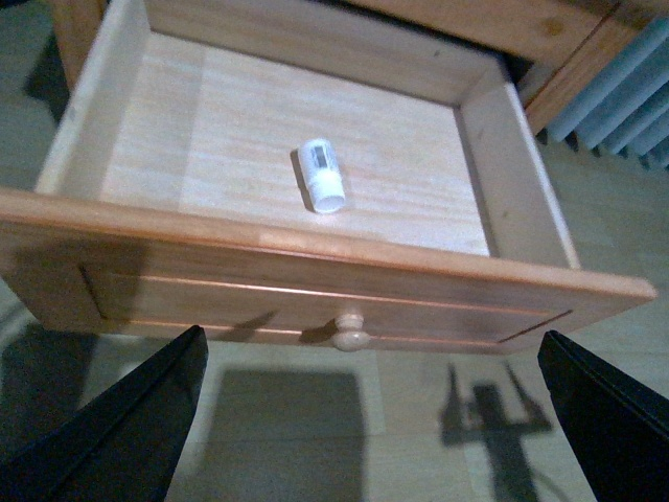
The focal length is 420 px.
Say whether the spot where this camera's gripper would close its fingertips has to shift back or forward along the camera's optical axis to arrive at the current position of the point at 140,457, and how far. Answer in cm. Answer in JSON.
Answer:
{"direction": "back", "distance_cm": 2.9}

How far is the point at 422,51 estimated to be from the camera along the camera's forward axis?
1.232 ft

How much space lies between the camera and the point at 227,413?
515 millimetres

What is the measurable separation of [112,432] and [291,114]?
34.9 centimetres

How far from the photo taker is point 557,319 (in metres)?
0.29

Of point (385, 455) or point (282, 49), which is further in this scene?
point (385, 455)

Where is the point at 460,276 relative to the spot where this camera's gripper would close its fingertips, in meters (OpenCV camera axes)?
(0.056, -0.011, 0.114)

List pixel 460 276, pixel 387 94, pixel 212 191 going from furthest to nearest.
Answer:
pixel 387 94
pixel 212 191
pixel 460 276

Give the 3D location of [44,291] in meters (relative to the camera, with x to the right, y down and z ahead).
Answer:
(-0.150, 0.018, 0.214)

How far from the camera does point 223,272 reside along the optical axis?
20.0 cm

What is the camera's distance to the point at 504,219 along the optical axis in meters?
0.38

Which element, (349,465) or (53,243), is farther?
(349,465)

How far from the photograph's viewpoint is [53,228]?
16.5 cm

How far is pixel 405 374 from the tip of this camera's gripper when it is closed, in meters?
0.55

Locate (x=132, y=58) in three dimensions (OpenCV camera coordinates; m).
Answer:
(-0.157, -0.154, 0.321)

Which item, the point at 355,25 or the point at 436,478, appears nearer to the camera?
the point at 355,25

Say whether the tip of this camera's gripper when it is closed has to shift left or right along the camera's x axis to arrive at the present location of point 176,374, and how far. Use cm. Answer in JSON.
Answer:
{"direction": "left", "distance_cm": 4.0}

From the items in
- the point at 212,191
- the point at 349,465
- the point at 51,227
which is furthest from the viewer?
the point at 349,465

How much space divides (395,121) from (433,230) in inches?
4.75

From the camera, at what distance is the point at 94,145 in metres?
0.27

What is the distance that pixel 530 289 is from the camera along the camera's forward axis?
236mm

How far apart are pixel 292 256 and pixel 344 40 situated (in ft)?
0.85

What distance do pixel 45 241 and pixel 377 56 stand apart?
31.6 centimetres

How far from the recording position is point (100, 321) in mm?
256

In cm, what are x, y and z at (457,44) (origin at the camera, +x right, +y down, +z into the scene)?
(11.3, -19.5, 38.0)

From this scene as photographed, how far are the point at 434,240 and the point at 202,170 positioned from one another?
20.2 cm

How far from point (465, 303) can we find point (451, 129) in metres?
0.25
